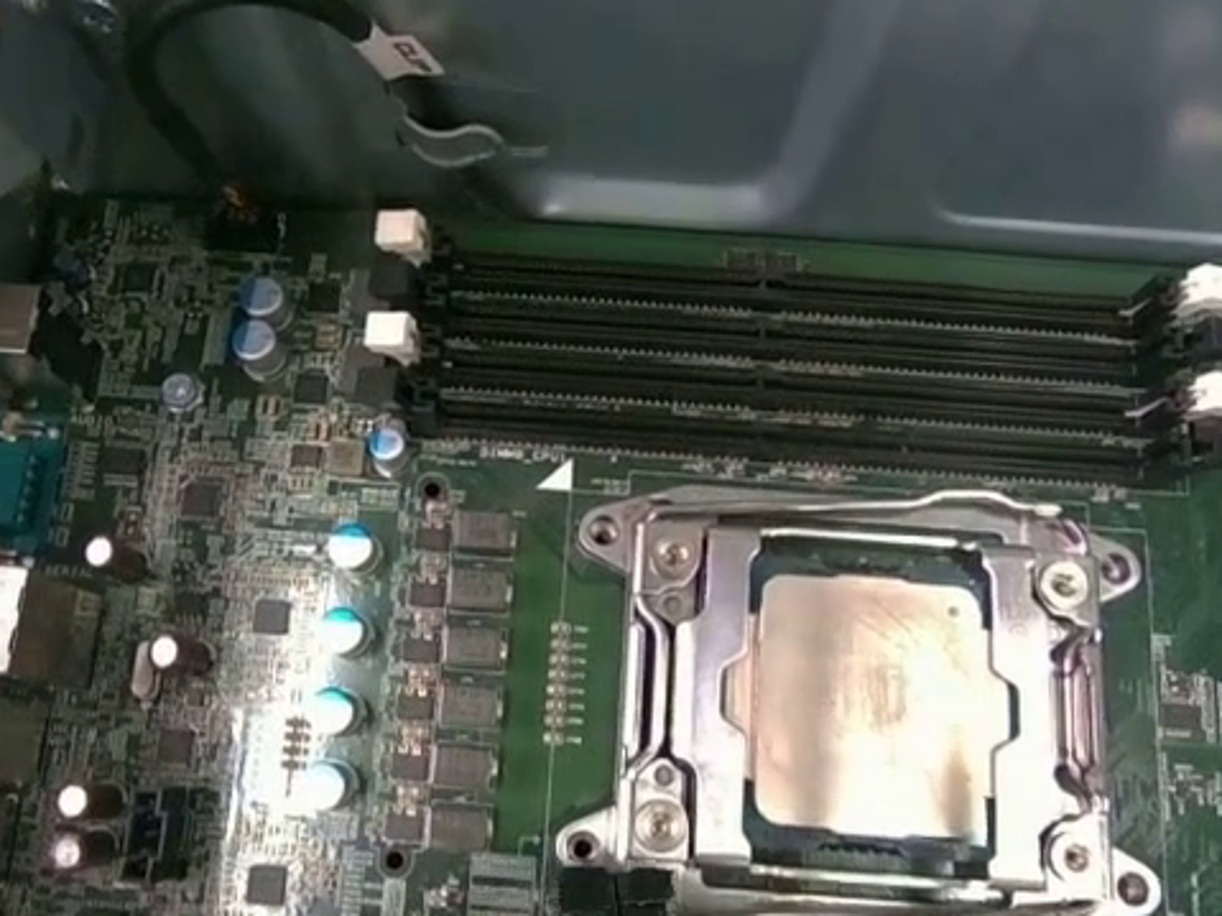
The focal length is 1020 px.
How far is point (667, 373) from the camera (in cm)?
19.0
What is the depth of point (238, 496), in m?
0.188
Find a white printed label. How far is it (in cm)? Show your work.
Pixel: (396, 54)
Edge pixels: (372, 31), (418, 76)
Span in the image = sqrt((418 - 372)^2 + (76 - 31)^2) = 64 px
Physical span: about 1.0 cm
Depth = focal length * physical span / span in the image = 1020 * 1.0 / 64 = 15.9 cm
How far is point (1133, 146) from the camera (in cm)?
16.9
